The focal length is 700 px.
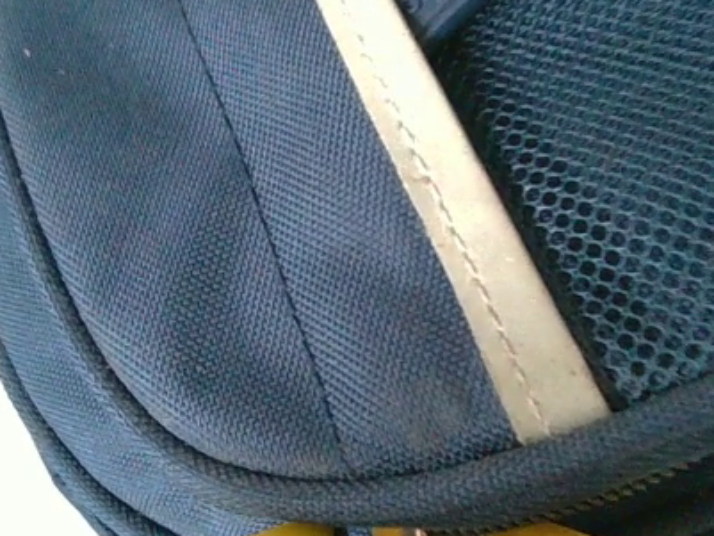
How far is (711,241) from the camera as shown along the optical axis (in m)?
0.069

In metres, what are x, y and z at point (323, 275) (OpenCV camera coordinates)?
(-0.004, 0.001, 0.082)

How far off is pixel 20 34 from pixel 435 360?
0.087m

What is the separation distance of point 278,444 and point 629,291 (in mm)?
42

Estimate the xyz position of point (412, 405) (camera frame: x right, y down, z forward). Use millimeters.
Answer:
(6, 15, 75)

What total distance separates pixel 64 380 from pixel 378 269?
2.22 inches

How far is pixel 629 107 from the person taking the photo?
76 millimetres

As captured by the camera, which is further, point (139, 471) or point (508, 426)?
point (139, 471)

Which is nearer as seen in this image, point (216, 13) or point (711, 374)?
point (711, 374)

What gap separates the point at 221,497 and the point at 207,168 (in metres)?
0.041

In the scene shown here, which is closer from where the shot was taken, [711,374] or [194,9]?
[711,374]

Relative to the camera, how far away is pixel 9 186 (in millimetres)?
106

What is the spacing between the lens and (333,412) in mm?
79

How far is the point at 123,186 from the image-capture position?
95mm

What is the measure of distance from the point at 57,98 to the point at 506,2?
0.221 ft

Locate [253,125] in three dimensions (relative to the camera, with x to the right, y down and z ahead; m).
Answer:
(-0.013, -0.018, 0.091)

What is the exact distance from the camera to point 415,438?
0.245 feet

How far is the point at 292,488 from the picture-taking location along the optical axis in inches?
3.05

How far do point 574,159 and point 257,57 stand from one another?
0.043m

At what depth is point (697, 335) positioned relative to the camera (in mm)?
67

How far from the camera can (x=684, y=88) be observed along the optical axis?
0.243 feet
